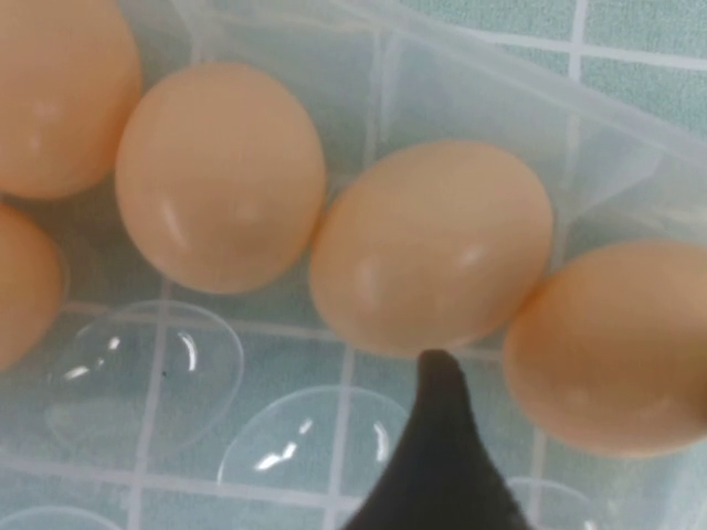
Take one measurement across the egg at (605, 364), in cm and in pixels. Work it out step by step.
Physical span ≈ 4.3 cm
Edges: (605, 246), (605, 455)
Span in pixels = 455 − 246 = 209 px
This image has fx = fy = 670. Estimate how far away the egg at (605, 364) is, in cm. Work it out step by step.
Distance from the camera = focal length × physical span / span in pixels = 670 × 4.3 / 209 = 13.8 cm
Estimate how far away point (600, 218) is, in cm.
16.7
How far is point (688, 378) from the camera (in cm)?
12.5
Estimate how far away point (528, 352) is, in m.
0.142
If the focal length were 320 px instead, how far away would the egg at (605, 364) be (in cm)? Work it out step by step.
Distance from the camera = focal length × physical span / span in pixels = 320 × 4.3 / 209 = 6.6 cm
